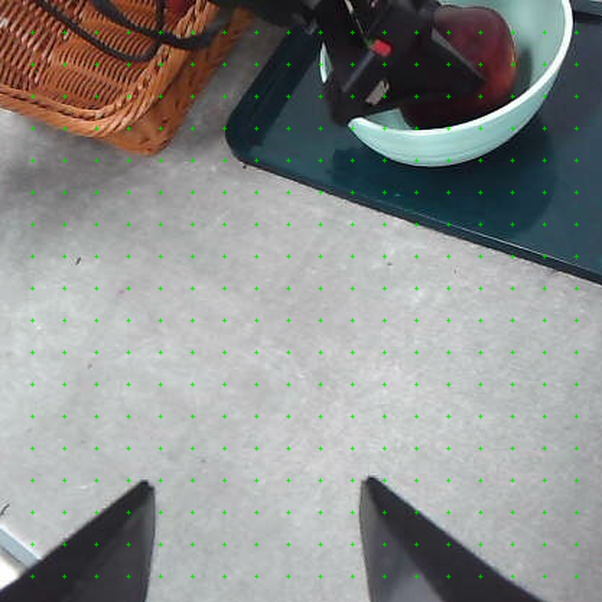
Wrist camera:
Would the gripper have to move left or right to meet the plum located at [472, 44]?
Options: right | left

right

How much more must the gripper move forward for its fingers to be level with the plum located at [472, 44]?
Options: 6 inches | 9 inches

9 inches

